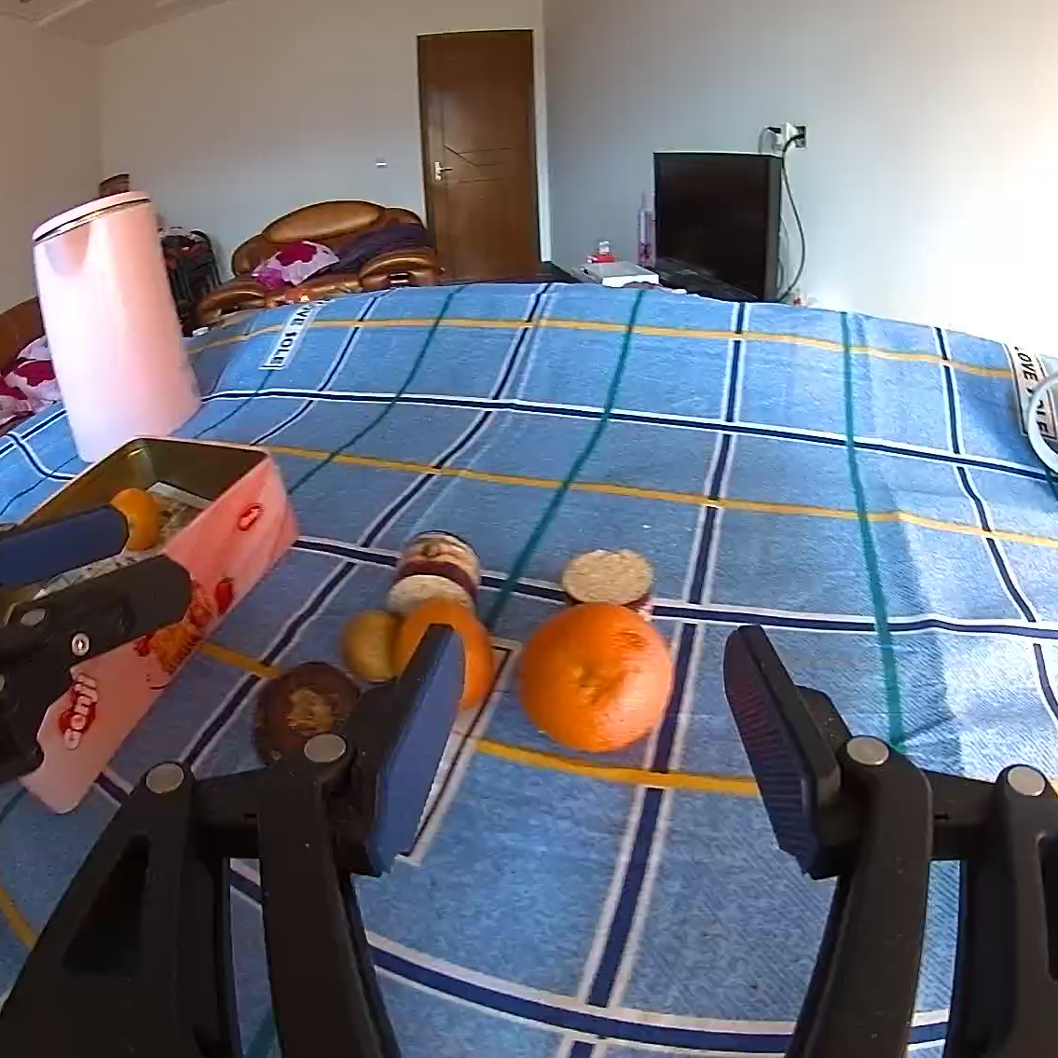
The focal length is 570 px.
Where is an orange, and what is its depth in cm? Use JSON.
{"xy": [597, 668], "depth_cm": 15.9}
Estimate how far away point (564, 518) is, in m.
0.281
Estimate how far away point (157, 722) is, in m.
0.165
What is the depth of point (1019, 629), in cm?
19.2
